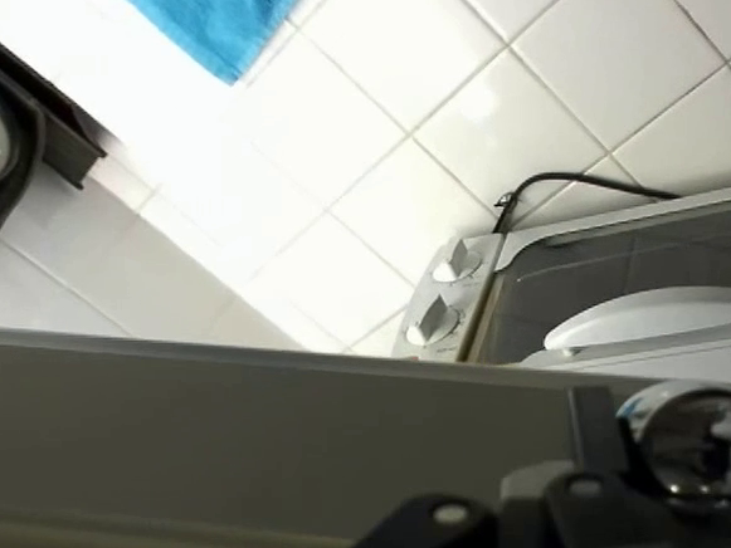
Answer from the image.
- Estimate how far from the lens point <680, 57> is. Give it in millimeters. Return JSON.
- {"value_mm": 637}
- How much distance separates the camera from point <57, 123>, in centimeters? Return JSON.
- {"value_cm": 83.9}
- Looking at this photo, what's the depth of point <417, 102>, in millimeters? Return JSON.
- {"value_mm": 735}
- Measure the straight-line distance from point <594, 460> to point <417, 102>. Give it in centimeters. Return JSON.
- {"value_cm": 62.2}
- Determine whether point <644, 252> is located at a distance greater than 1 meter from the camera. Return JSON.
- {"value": false}
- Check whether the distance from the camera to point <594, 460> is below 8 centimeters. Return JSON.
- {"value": false}
